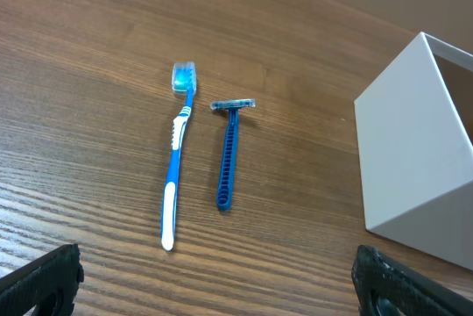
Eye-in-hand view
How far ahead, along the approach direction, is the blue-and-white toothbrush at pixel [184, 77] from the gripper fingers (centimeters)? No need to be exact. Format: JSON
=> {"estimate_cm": 22}
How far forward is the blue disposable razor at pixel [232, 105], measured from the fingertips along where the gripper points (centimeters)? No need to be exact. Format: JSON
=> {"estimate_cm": 20}
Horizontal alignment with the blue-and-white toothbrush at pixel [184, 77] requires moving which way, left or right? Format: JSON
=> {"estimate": "left"}
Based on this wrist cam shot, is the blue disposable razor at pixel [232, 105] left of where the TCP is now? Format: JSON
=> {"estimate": false}
